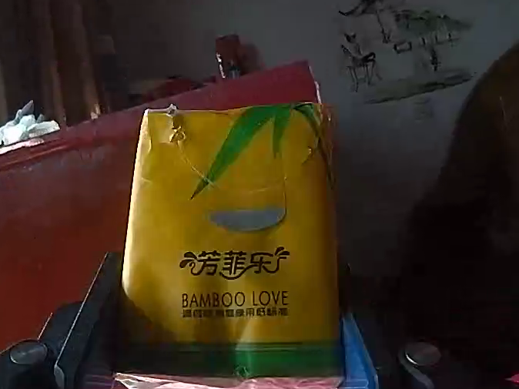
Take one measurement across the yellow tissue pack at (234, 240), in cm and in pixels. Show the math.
Physical span: about 4.8 cm
Opposite edges: (125, 246), (335, 236)
Span in pixels = sqrt((335 - 125)^2 + (246 - 236)^2) = 210 px
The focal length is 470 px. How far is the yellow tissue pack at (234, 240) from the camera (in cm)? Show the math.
Distance = focal length * physical span / span in pixels = 470 * 4.8 / 210 = 10.7 cm
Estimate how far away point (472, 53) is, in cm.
180.7
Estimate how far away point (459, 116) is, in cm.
182.1
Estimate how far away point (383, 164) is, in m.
1.853
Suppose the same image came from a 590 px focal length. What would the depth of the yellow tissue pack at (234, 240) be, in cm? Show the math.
Distance = focal length * physical span / span in pixels = 590 * 4.8 / 210 = 13.5 cm
